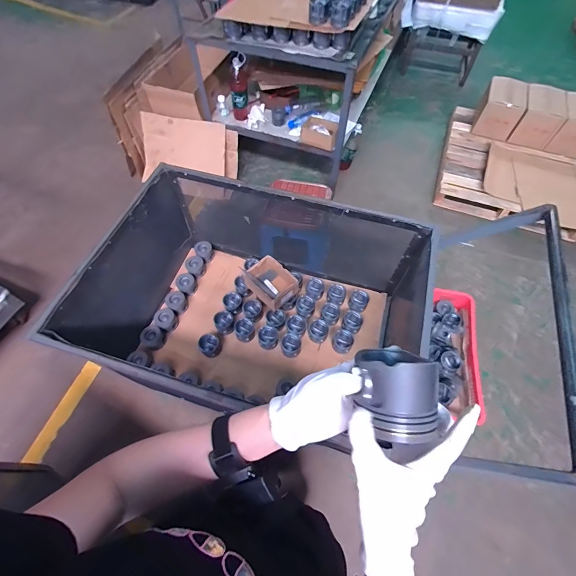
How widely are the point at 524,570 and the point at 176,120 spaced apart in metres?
2.666

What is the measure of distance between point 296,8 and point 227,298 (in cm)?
142.8

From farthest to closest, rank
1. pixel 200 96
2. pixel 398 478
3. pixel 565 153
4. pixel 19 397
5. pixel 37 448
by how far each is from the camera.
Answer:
pixel 565 153 → pixel 200 96 → pixel 19 397 → pixel 37 448 → pixel 398 478

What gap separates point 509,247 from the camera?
1779 millimetres

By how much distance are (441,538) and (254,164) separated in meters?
2.248

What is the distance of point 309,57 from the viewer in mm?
1402

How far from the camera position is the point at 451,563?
1136 mm

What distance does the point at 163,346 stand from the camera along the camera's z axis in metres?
1.319

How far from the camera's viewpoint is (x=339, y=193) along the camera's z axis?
2333mm

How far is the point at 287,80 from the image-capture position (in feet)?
6.026

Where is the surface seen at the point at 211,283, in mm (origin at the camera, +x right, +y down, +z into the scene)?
(-364, -19, 1491)

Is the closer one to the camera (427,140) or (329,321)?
(329,321)

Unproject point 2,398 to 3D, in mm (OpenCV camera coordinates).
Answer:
(-1326, 514, 1457)

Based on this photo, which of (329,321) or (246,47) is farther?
(246,47)

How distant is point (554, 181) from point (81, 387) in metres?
2.858

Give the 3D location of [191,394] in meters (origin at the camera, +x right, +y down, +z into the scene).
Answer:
(-0.257, 0.281, 0.830)

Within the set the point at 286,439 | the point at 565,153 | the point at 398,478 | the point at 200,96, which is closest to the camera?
the point at 398,478

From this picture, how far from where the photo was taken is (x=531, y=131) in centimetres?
201.2

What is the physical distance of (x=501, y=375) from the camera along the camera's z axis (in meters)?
1.535

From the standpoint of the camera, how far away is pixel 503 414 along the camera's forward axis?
1.407 metres

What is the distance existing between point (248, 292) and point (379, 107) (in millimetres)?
1965

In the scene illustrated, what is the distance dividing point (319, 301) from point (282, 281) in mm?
199

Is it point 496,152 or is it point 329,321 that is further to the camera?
point 496,152
